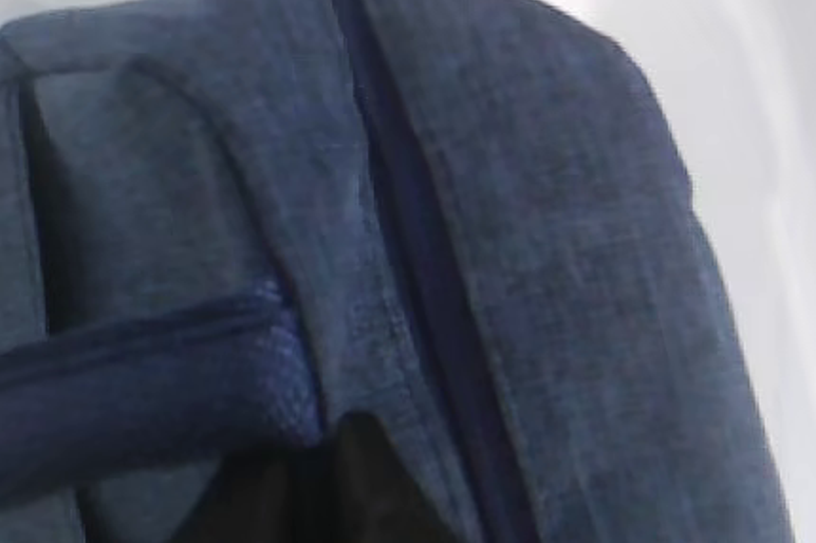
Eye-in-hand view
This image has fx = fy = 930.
Prompt: Give me the side offset to the bag at pixel (92, 247), measured from the fingertips. No need to be exact. Answer in a sentence.
Response: Relative to the jaws, the side-to-side position of the bag at pixel (92, 247) is 3 centimetres to the left.

Prompt: gripper cam: up or down to line up with the bag at pixel (92, 247)? Answer in a sentence.
Response: To point right at the bag at pixel (92, 247), the image-frame shift for the gripper is up.

Prompt: How far does the arm still need to advance before the fingertips are even with the bag at pixel (92, 247)? No need to be exact. Answer in a sentence.
Response: The bag at pixel (92, 247) lies ahead of the gripper tips, along the gripper axis, by 4 centimetres.

